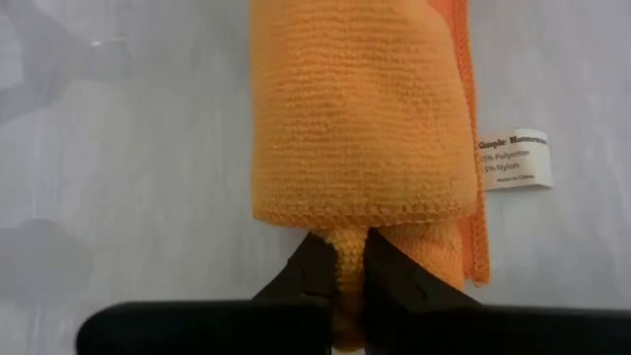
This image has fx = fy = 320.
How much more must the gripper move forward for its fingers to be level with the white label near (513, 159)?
0.7 in
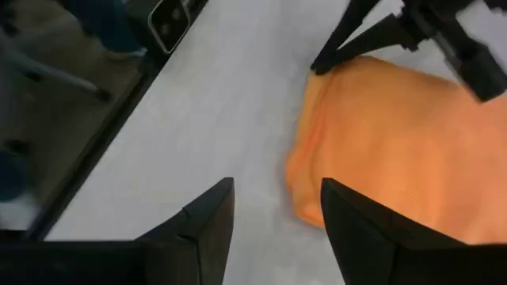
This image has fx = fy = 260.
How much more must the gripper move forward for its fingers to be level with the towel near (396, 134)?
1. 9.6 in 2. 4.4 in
2
